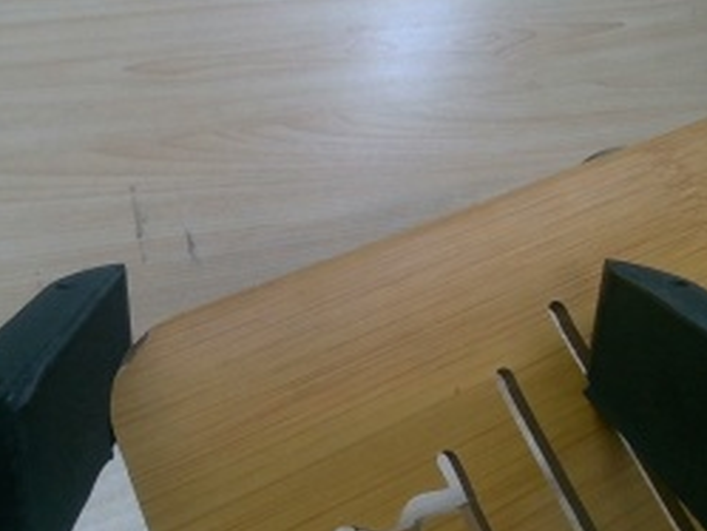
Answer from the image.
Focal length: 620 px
Check if the slotted bamboo board located at <492, 336> is closer to camera than the surface at <231, 285>. Answer yes or no. yes
Quick one: the surface at <208, 396> nearer the lens than the surface at <512, 97>? Answer yes or no. yes
Is the surface at <342, 78> farther from the camera than the surface at <168, 217>, or is it the other way around? Tell me briefly. It would be the surface at <342, 78>.
For the log: distance between the slotted bamboo board located at <492, 336> and the surface at <168, 217>? A rough figure will do. Tell me briefly. I get 21 centimeters.
i need the depth for the surface at <66, 35>
A rough figure will do. Tell me briefly. Somewhere near 32 centimeters.
distance from camera to the surface at <180, 4>? A rough figure will do. Tell me briefly. Roughly 35 centimeters from the viewpoint.
